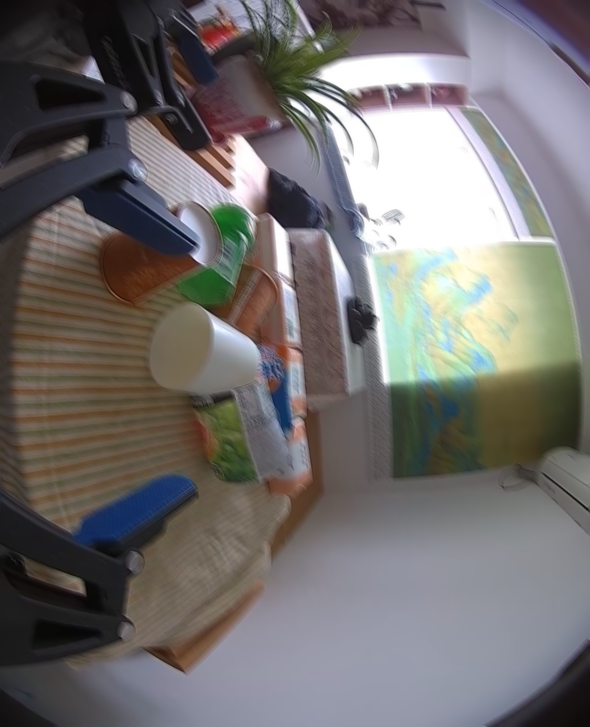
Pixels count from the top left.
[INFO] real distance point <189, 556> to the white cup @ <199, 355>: 215 millimeters
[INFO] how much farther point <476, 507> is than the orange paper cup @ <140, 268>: 904 millimeters
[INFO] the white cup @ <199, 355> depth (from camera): 212 millimeters
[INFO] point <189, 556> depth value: 235 millimeters
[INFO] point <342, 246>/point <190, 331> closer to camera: Point <190, 331>
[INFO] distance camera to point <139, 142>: 209 millimeters
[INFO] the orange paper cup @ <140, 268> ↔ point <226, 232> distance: 126 millimeters
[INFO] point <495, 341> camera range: 1352 millimeters
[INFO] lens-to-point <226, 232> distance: 276 millimeters
